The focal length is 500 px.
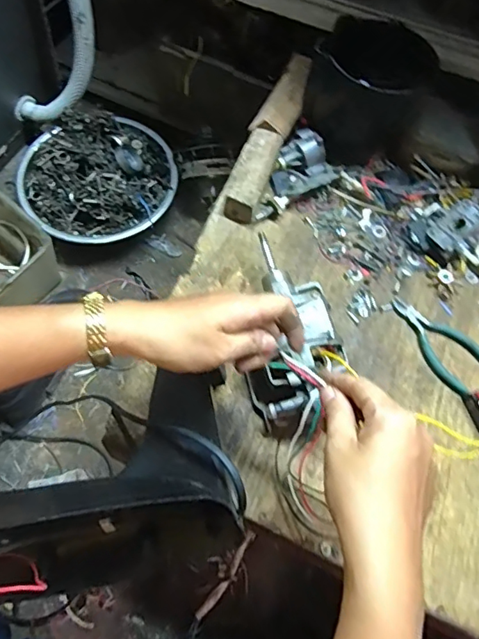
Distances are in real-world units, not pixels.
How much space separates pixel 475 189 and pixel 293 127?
243mm

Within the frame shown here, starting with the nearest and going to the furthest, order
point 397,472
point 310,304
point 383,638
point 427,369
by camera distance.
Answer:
point 383,638, point 397,472, point 310,304, point 427,369

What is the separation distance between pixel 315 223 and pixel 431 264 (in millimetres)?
143

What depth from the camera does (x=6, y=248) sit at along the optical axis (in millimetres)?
902

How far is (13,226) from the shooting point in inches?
33.49

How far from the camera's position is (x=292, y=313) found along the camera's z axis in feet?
1.32

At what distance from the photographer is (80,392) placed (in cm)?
85.0

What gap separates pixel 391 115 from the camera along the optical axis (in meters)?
0.60

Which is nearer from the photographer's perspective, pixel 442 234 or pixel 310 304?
pixel 310 304

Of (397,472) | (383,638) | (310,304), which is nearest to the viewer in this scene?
(383,638)

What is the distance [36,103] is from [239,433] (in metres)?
0.78

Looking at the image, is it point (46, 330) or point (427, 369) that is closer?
point (46, 330)

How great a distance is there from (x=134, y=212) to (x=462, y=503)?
644mm

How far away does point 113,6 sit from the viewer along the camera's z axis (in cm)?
93.9

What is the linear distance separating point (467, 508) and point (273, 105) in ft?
1.64

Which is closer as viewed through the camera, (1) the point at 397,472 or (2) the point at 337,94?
(1) the point at 397,472

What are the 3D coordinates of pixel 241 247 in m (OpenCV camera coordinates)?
(0.000, -0.092, 0.611)

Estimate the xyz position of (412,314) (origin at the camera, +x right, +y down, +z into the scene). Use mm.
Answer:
(189, -13, 598)

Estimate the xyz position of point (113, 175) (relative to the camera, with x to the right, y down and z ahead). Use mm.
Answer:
(-233, -266, 871)

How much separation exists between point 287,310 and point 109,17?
911 mm

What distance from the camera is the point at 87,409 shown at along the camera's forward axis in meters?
0.83

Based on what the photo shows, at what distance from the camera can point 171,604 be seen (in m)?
0.76

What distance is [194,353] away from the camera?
368 millimetres
